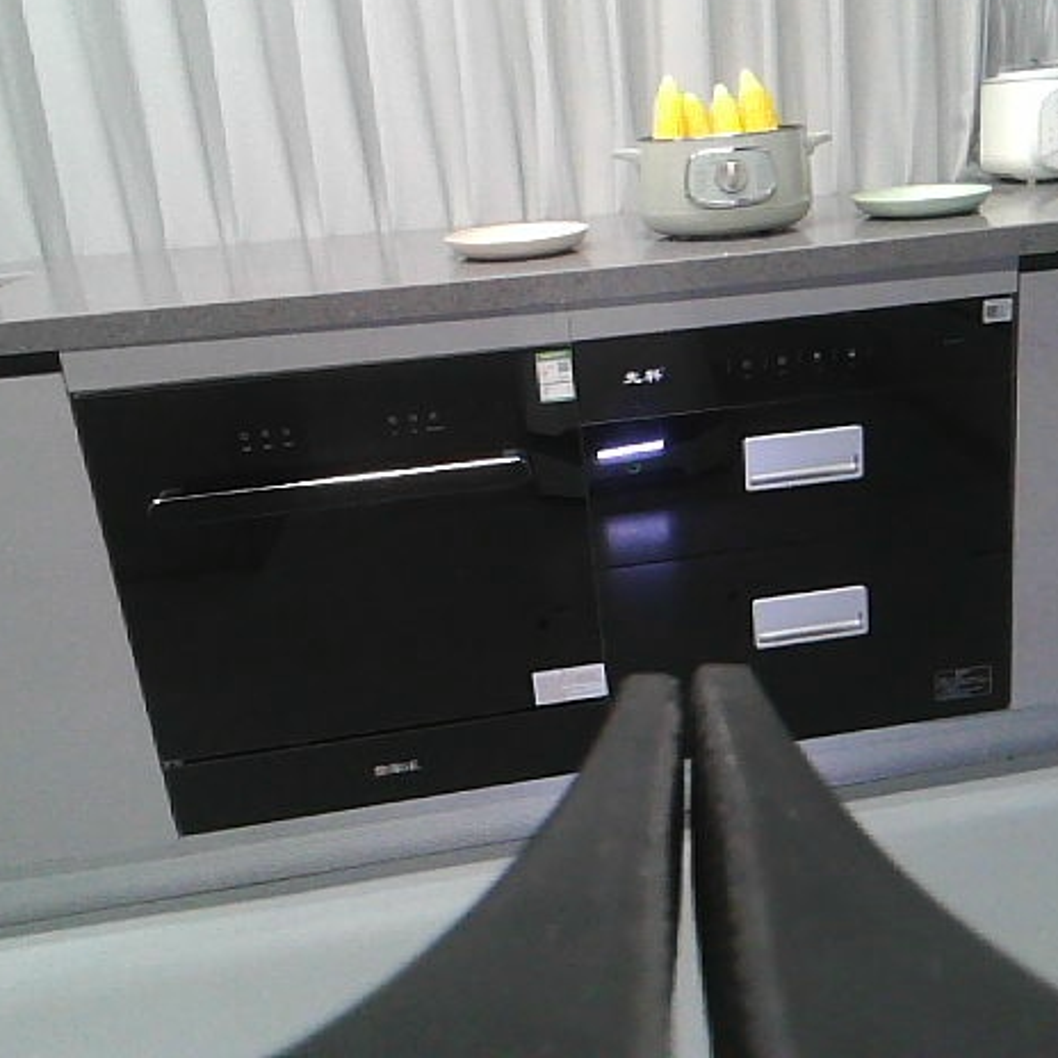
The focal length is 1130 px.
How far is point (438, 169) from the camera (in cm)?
191.6
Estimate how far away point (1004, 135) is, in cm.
188.8
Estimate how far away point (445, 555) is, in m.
1.454
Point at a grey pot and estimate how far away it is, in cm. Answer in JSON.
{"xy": [721, 185], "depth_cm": 145.8}
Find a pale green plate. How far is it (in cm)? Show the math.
Pixel: (920, 199)
Opposite edges: (856, 205), (988, 197)
Apparent size = sqrt((988 - 856)**2 + (205 - 197)**2) = 132 px
True size ~ 18.0 cm
Distance from the camera = focal length * true size / apparent size = 1130 * 18.0 / 132 = 154.1 cm
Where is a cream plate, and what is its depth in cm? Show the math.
Pixel: (516, 238)
Opposite edges: (453, 247), (587, 236)
Apparent size = sqrt((587 - 453)**2 + (247 - 236)**2) = 134 px
True size ~ 17.5 cm
Distance from the camera = focal length * true size / apparent size = 1130 * 17.5 / 134 = 147.6 cm
